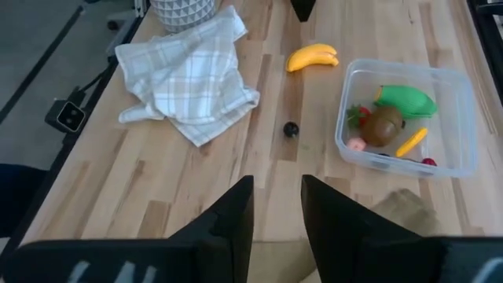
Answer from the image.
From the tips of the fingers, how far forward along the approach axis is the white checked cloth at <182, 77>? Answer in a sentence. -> Counting only the direction the gripper points, the white checked cloth at <182, 77> is ahead of the jaw tips by 349 millimeters.
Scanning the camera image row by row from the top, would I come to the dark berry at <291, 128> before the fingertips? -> Yes.
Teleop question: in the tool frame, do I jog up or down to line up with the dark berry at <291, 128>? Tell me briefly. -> It's down in the gripper's frame.
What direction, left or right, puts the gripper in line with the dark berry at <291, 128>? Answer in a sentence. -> With respect to the fingers, the dark berry at <291, 128> is located on the right.
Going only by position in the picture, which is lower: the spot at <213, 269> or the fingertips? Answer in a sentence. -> In the picture, the spot at <213, 269> appears lower than the fingertips.
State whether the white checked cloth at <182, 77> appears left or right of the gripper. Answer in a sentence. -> Compared with the jaws, the white checked cloth at <182, 77> is off to the left.
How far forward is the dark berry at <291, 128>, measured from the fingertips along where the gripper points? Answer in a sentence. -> The approach-axis offset between the TCP and the dark berry at <291, 128> is 300 millimeters.
